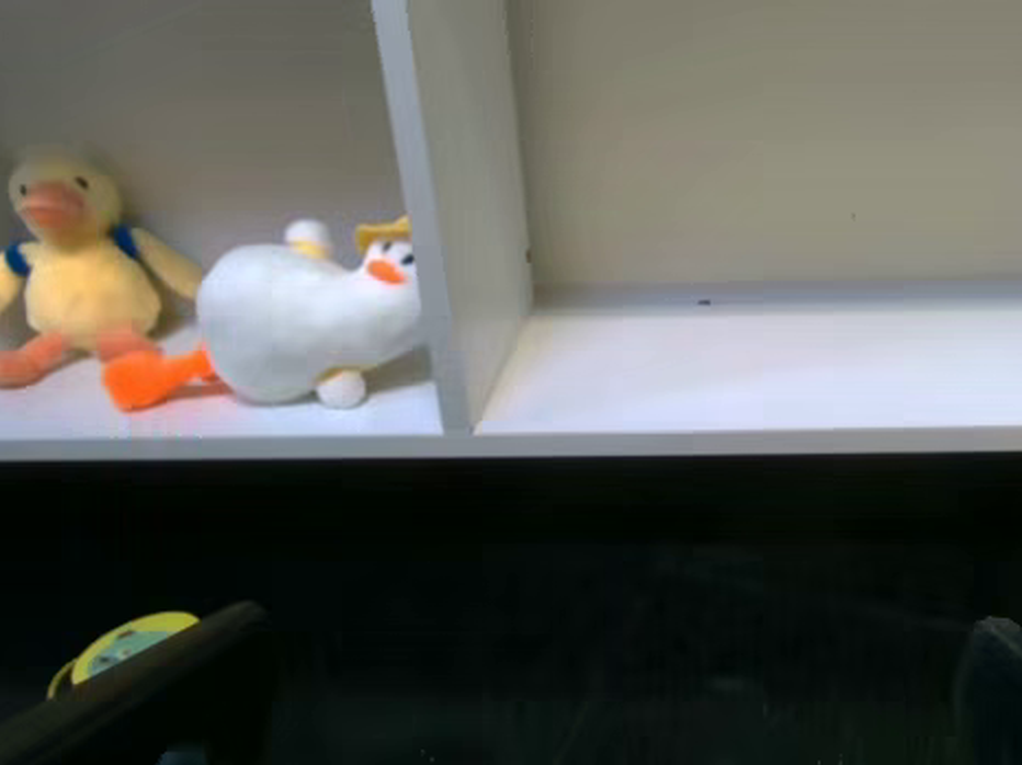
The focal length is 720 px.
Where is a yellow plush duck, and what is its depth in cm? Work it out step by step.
Position in the image: (93, 299)
Opposite edges: (0, 386), (119, 210)
Apparent span = √((119 − 0)² + (386 − 210)²) = 212 px
Physical span ≈ 11.6 cm
Distance = focal length × physical span / apparent span = 720 × 11.6 / 212 = 39.4 cm
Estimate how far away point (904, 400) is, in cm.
32.8
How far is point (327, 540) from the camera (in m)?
0.390
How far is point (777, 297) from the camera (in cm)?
45.5
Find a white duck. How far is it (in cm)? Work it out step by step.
Position in the image: (308, 321)
Opposite edges: (259, 245), (265, 401)
Apparent span = √((265 − 259)² + (401 − 245)²) = 156 px
Physical span ≈ 7.3 cm
Distance = focal length × physical span / apparent span = 720 × 7.3 / 156 = 33.7 cm
